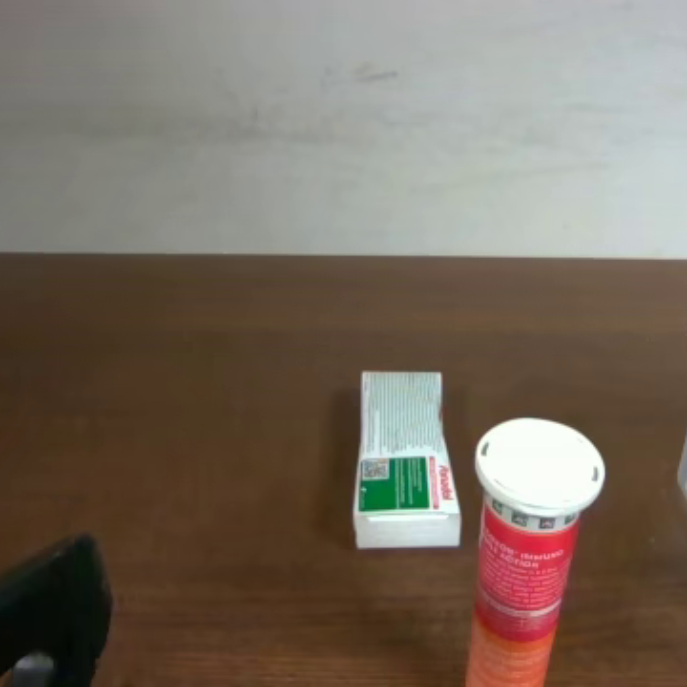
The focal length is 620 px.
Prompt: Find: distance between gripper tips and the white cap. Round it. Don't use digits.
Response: Seven centimetres.

